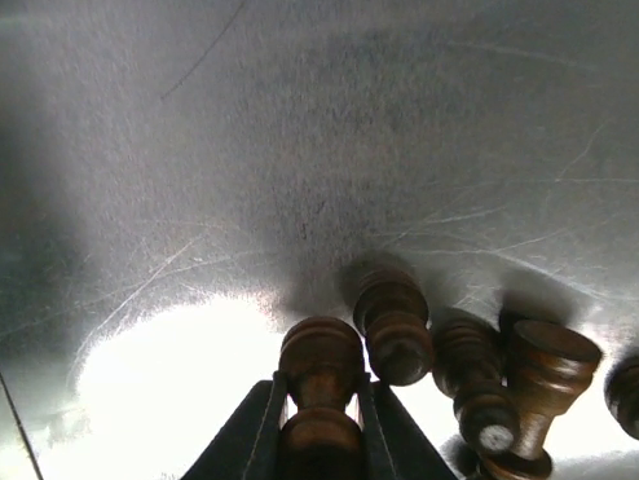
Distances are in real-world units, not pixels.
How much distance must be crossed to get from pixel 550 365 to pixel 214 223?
0.07 metres

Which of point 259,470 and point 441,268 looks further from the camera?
point 441,268

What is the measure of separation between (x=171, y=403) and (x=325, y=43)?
0.09 meters

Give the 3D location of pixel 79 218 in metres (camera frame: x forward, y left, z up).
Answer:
(0.109, 0.052, 0.005)

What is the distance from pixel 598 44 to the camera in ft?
0.31

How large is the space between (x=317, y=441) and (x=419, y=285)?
4.5cm

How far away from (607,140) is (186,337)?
0.10m

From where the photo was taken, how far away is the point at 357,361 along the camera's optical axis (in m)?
0.10

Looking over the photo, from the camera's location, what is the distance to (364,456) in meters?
0.08

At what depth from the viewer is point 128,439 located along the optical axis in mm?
124

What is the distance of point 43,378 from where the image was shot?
12.1 cm

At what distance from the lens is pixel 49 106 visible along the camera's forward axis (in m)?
0.10

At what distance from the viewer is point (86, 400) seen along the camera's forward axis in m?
0.12

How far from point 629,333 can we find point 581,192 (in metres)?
0.04

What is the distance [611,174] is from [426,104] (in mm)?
40

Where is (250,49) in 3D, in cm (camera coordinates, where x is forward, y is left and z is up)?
(9.8, 1.4, 3.7)

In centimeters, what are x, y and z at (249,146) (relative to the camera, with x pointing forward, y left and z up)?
(10.4, 1.4, 1.9)

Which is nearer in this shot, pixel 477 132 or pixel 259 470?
pixel 259 470

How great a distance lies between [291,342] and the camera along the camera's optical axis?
4.03 inches

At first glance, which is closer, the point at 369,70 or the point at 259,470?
the point at 259,470

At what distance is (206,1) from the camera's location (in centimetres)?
9.6
